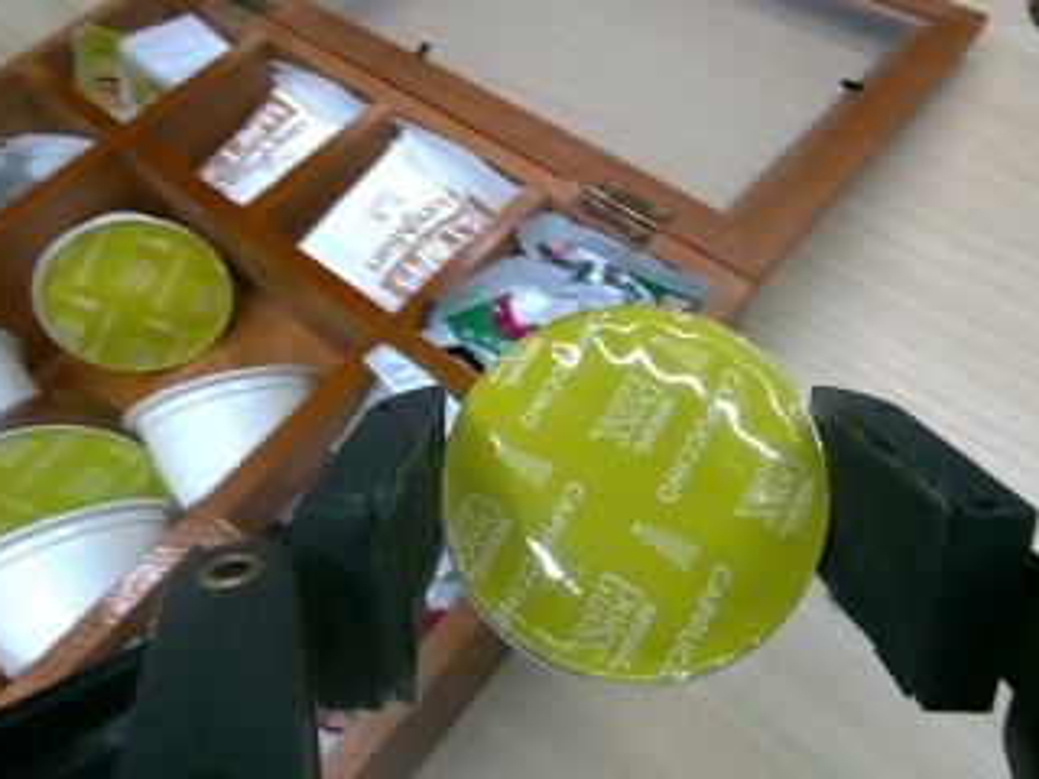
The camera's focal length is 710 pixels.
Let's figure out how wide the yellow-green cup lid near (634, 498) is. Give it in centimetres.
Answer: 4.6 centimetres
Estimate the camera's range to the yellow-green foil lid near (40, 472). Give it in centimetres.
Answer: 17.7 centimetres
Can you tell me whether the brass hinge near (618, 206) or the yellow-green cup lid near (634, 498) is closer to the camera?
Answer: The yellow-green cup lid
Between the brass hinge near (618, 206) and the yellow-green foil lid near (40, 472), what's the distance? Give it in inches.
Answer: 6.5 inches
